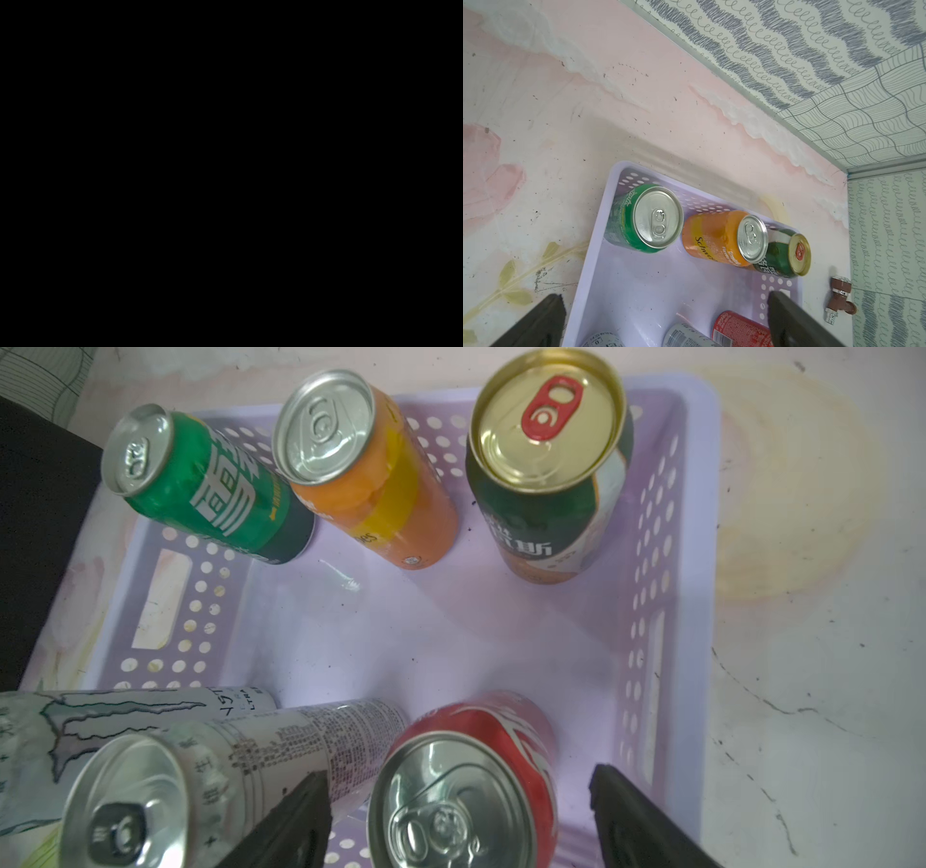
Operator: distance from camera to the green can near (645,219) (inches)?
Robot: 8 inches
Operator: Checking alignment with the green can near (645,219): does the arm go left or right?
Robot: Left
